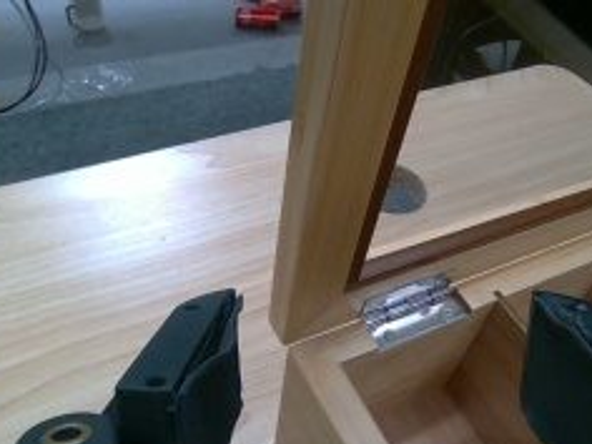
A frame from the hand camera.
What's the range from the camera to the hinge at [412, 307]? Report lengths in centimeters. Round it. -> Depth: 19 centimeters.
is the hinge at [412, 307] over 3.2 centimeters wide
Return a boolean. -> False
